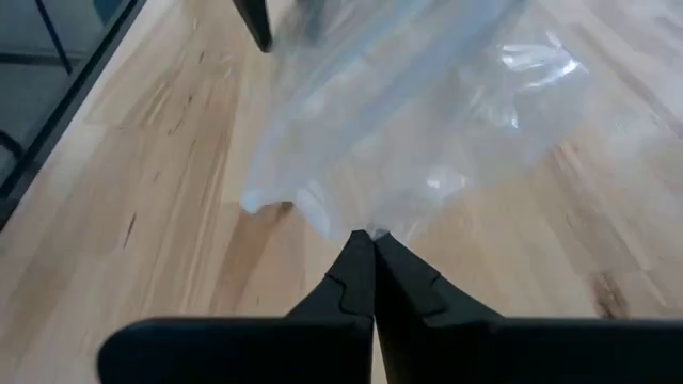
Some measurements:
how much farther is the spot at pixel [131, 110] compared to the spot at pixel [187, 213]
Measure in cm. Just the number. 4.5
How far away from the viewer does the spot at pixel [548, 20] sit, in cm? Just the number. 34.6
Camera-wise, the spot at pixel [515, 292] or the spot at pixel [591, 117], which is closer? spot at pixel [515, 292]
